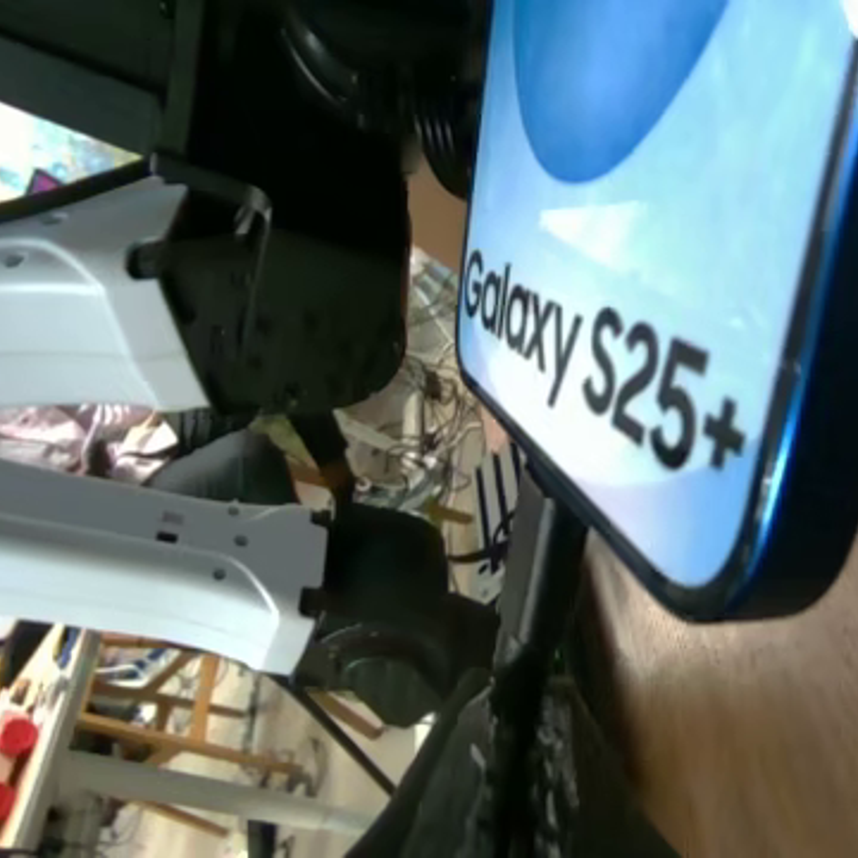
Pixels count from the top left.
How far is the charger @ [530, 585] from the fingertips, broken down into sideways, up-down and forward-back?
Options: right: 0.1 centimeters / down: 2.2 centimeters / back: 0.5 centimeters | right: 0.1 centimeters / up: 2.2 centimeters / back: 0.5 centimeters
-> right: 0.1 centimeters / up: 2.2 centimeters / back: 0.5 centimeters
